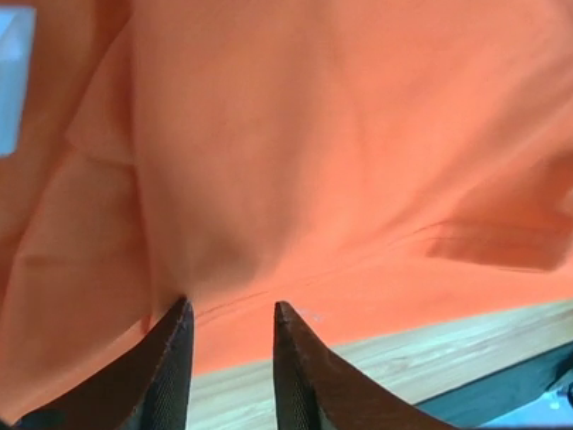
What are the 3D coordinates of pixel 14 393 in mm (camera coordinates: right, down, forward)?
(-68, 45, 131)

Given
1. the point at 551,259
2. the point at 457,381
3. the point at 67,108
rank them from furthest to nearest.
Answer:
1. the point at 457,381
2. the point at 551,259
3. the point at 67,108

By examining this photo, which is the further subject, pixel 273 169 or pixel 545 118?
pixel 545 118

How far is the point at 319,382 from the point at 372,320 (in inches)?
5.84

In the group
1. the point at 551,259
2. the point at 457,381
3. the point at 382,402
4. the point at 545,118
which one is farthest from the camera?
the point at 457,381

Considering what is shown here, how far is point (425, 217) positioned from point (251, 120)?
8.5cm

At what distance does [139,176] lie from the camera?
11.6 centimetres

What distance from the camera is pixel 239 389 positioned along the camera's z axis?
0.244 m

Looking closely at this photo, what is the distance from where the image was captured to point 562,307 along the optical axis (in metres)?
0.387

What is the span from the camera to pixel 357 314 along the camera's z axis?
22.6 cm

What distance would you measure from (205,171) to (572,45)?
9.7 centimetres

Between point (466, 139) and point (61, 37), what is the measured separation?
0.111 m

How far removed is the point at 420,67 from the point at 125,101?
6.9cm

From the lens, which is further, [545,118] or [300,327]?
[545,118]

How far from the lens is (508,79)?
146mm

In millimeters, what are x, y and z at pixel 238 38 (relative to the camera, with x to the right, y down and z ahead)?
(-9, -33, 103)

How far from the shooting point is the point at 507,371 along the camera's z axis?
43.8 cm

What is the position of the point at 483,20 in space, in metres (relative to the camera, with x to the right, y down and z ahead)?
(0.043, -0.043, 0.128)

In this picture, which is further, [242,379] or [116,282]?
[242,379]

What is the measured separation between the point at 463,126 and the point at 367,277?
7.3 centimetres

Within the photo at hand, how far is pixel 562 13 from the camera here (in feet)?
0.445

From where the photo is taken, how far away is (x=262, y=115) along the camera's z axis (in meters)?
0.119

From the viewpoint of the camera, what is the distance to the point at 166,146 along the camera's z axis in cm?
11.3
